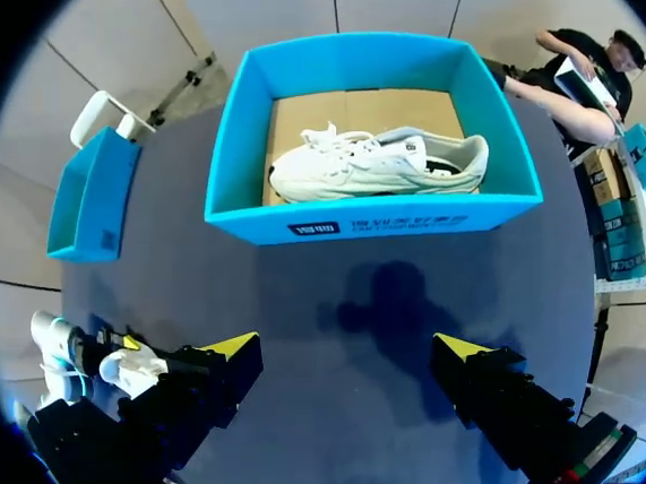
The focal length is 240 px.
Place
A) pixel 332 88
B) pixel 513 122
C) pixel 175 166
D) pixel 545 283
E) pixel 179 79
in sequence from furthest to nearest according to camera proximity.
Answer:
pixel 179 79 → pixel 175 166 → pixel 332 88 → pixel 545 283 → pixel 513 122

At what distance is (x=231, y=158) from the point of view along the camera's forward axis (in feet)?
0.892

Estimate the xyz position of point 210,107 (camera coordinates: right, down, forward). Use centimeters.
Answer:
(-27.2, -31.5, 45.4)

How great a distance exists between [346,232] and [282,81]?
0.310 metres

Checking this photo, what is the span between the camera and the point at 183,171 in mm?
425

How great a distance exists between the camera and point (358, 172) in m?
0.260

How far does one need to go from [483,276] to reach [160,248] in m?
0.582

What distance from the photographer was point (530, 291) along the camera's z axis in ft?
0.913

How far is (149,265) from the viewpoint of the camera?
15.64 inches

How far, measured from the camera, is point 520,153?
199mm

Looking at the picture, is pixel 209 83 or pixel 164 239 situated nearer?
pixel 164 239

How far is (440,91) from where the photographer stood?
1.199 ft

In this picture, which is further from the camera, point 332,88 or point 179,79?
point 179,79

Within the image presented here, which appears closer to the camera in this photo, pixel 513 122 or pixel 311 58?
pixel 513 122

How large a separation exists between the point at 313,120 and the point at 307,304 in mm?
312

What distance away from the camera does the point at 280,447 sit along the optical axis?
0.292 m

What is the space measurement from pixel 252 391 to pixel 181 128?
22.93 inches

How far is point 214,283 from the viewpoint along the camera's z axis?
0.365 m

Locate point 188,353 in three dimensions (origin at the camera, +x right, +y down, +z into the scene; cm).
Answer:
(-5.2, 4.1, 7.2)

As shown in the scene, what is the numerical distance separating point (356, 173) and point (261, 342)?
0.902 feet

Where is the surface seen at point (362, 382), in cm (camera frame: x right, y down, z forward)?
(5.3, 20.4, 29.9)

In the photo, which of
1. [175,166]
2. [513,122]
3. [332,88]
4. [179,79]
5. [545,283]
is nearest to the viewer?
[513,122]

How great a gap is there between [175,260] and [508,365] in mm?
477
